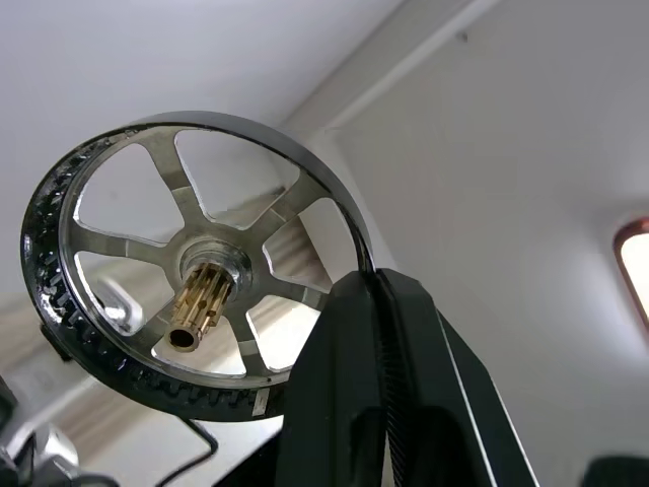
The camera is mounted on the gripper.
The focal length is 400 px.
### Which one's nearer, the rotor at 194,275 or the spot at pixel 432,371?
spot at pixel 432,371

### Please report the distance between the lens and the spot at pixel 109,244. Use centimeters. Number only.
12

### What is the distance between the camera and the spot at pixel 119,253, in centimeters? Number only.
12

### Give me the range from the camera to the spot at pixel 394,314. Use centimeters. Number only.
7

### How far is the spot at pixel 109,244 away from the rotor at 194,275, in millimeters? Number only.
33

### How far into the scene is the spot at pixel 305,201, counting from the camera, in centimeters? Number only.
10

